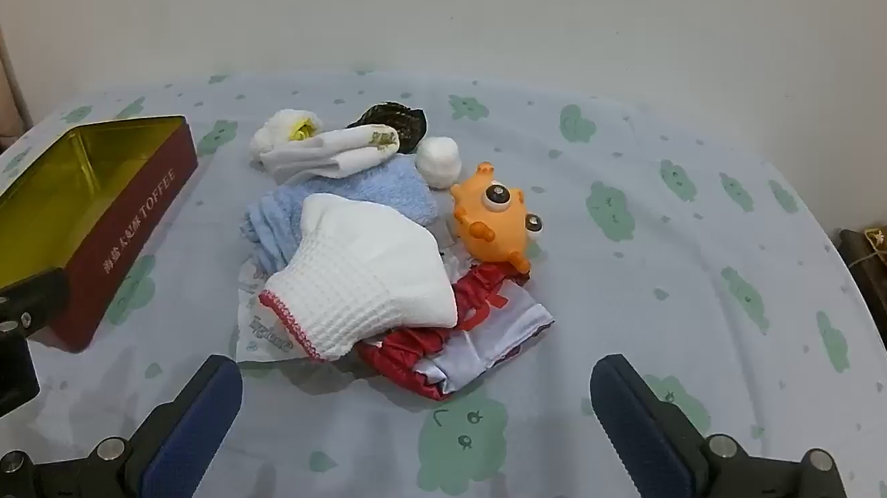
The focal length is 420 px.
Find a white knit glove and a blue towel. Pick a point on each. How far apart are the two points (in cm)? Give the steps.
White knit glove: pixel (364, 274), depth ≈ 19.2 cm
Blue towel: pixel (270, 225), depth ≈ 23.4 cm
Gap across the image ≈ 6.6 cm
Depth gap = 23.4 − 19.2 = 4.2 cm
Total distance = √(gap across the image² + depth gap²) = √(6.6² + 4.2²) = 7.8 cm
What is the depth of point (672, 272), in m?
0.28
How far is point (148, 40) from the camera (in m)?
0.49
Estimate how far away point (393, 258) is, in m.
0.20
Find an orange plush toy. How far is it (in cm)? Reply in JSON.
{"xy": [495, 225], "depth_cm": 23.8}
